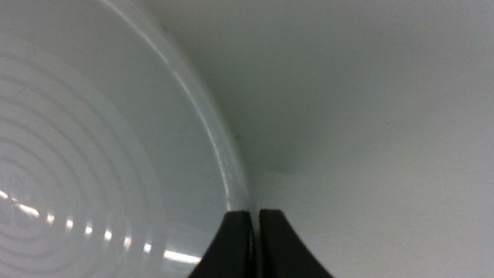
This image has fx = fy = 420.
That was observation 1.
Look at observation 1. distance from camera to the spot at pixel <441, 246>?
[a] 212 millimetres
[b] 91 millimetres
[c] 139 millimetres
c
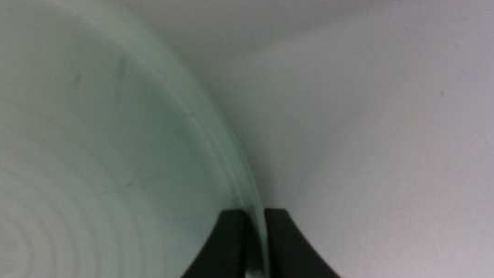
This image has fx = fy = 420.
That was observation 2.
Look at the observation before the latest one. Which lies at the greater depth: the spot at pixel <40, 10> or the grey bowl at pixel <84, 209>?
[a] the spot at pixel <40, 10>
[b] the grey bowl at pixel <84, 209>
b
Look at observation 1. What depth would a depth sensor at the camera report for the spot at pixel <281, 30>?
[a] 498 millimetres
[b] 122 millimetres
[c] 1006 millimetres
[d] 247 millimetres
b
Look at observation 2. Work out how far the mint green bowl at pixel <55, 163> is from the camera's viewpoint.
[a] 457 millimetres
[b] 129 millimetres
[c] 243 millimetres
b
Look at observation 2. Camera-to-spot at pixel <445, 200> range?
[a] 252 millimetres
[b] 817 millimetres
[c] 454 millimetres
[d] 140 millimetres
d
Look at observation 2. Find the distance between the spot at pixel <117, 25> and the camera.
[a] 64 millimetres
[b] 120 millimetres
b
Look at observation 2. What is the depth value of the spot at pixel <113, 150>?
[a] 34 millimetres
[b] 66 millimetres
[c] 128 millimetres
c
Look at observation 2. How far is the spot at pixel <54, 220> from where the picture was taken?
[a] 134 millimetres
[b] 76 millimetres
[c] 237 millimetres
a
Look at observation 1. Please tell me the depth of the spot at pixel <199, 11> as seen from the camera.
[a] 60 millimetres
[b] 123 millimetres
b
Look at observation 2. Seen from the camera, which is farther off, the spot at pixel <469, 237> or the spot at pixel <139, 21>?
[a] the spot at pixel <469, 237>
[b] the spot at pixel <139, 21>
a
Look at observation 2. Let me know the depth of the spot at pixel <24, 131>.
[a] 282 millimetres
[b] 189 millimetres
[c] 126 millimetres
c
